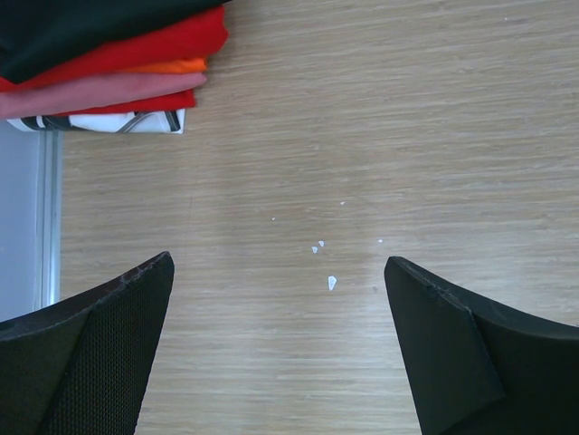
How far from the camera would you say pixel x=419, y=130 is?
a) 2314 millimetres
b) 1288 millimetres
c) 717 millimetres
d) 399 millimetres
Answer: d) 399 millimetres
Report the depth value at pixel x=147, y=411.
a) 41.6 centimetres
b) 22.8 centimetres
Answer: a) 41.6 centimetres
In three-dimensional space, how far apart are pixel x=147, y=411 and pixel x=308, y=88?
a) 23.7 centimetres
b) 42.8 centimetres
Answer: b) 42.8 centimetres
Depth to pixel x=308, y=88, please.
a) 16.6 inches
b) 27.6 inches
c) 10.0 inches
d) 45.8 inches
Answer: a) 16.6 inches
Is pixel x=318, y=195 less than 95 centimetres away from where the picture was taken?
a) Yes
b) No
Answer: a) Yes
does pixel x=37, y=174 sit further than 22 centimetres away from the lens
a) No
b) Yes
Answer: b) Yes
